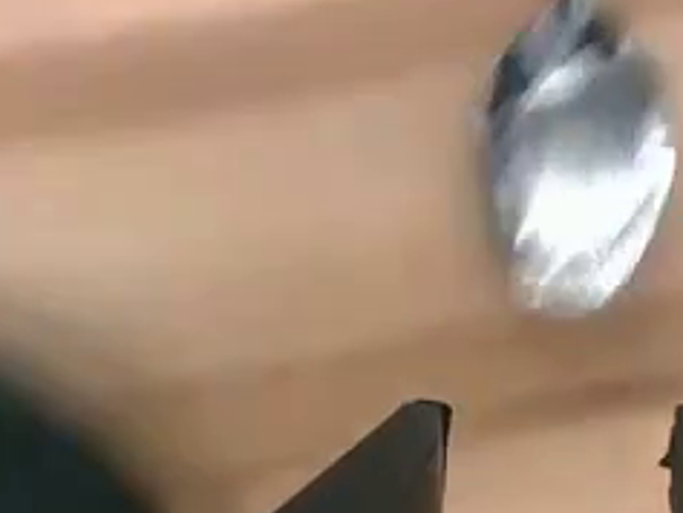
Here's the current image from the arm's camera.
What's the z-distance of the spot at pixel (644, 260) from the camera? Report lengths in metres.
0.200 metres
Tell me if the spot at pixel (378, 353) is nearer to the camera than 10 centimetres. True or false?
false
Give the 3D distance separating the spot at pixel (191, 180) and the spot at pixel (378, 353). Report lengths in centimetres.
5.5 centimetres
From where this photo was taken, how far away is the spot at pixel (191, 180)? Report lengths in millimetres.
212 millimetres
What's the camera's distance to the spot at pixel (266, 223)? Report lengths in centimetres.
21.1 centimetres
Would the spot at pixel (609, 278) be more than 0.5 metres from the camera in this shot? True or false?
false
